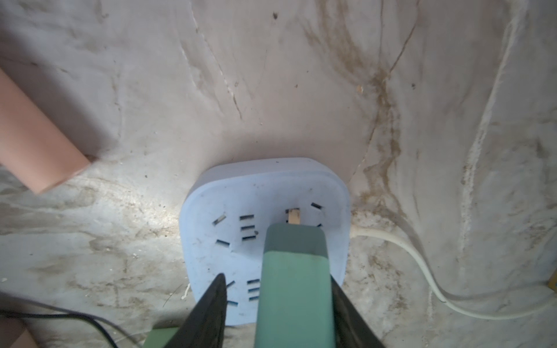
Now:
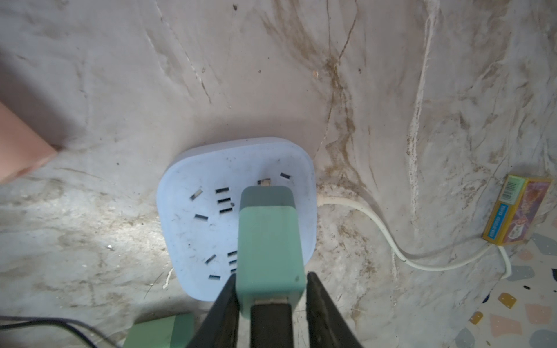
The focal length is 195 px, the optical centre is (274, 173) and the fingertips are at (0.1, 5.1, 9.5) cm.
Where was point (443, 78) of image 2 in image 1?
[520, 96]
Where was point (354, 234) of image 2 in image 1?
[387, 266]
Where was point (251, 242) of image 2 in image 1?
[275, 292]
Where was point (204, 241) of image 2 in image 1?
[224, 267]
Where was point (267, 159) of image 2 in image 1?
[298, 187]
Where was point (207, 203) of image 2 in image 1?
[230, 229]
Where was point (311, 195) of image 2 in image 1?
[344, 229]
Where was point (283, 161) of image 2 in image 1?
[316, 191]
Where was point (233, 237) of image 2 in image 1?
[254, 266]
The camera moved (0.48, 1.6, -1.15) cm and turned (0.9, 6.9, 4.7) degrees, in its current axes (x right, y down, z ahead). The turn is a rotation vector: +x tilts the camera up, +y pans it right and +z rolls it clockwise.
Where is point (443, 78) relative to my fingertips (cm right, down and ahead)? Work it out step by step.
Match in image 1: (520, 96)
Lens distortion: small
With the camera's turn undone = (520, 96) rotated by (-0.9, -6.9, -4.7) degrees = (460, 92)
Shift in x = 460 - 443 = 17 px
Pixels from centre = 460 - 274 = 186 px
Depth = (focal length × move right - pixels from centre × move ahead) / shift = (195 × 0.48 - 186 × (-1.15)) / 17 = (93.6 - (-213.9)) / 17 = 307.5 / 17 = 18.1 cm
Right of the camera ≈ 15.7 cm
Down from the camera ≈ -8.2 cm
From the fingertips = (right, down, depth) - fingertips = (15.7, -8.2, 18.1) - (0.1, 5.1, 9.5) = (15.6, -13.3, 8.6) cm
Between the fingers? no
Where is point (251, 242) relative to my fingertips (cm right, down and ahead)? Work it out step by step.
Match in image 1: (275, 292)
Lens distortion: small
With the camera's turn undone = (275, 292) rotated by (-0.9, -6.9, -4.7) degrees = (261, 297)
Shift in y = 297 - 242 = 55 px
Pixels from centre = 297 - 173 = 124 px
Depth = (focal length × move down - pixels from centre × move ahead) / shift = (195 × 1.6 - 124 × (-1.15)) / 55 = (312 - (-142.6)) / 55 = 454.6 / 55 = 8.3 cm
Right of the camera = (x - centre x) × depth / focal length = (251 - 274) × 8.3 / 195 = -1.0 cm
Down from the camera = (y - centre y) × depth / focal length = (242 - 173) × 8.3 / 195 = 2.9 cm
From the fingertips = (right, down, depth) - fingertips = (-1.0, 2.9, 8.3) - (0.1, 5.1, 9.5) = (-1.1, -2.2, -1.2) cm
Between the fingers? no
